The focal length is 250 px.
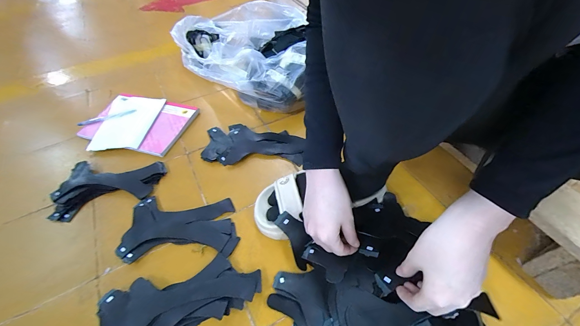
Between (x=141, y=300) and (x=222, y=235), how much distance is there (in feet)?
0.486

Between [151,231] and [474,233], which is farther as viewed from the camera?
[151,231]

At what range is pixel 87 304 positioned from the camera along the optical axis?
39.5cm

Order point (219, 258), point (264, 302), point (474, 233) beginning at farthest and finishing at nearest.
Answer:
point (219, 258)
point (264, 302)
point (474, 233)

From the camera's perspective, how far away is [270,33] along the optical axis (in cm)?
78.5

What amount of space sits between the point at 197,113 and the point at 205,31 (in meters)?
0.311

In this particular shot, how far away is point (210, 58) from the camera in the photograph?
0.656 meters

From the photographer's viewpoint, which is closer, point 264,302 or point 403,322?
point 403,322

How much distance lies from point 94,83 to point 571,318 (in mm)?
1178

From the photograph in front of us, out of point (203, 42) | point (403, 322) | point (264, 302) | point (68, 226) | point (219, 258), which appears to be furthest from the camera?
point (203, 42)

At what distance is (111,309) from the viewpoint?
38.1cm

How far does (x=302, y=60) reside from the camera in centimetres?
61.8

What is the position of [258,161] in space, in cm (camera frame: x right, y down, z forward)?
(-7.1, -0.4, 57.0)

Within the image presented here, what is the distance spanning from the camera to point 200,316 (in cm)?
37.2

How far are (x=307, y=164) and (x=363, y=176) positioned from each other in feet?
0.260

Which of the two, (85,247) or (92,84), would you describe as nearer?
(85,247)

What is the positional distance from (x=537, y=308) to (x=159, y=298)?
568 mm

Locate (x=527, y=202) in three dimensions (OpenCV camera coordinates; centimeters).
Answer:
(22.2, 3.7, 23.8)

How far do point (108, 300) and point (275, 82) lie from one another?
516mm

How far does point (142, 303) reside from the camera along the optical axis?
1.258 ft

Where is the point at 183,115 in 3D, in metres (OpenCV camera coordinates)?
(-0.273, -0.122, 0.650)

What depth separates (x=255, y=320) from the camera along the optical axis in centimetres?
37.7

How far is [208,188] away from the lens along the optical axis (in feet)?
1.726
